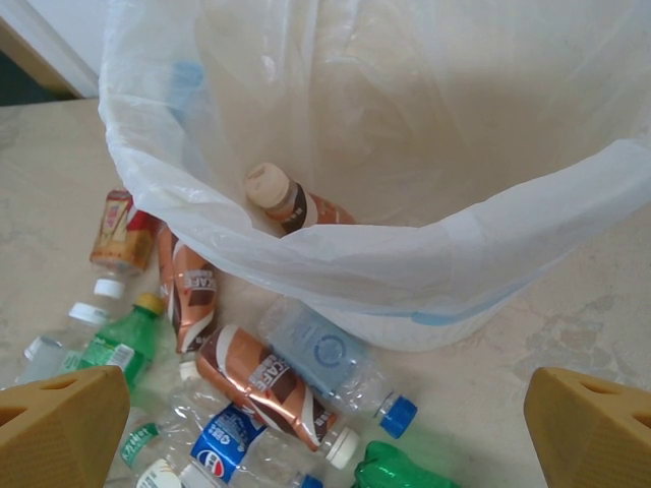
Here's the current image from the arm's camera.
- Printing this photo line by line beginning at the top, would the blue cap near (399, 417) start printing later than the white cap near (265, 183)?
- yes
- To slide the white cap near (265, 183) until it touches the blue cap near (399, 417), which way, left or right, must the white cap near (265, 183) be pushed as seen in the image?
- right
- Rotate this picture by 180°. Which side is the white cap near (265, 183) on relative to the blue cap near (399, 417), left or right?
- right
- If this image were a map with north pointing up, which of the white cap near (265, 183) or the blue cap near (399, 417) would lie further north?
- the white cap
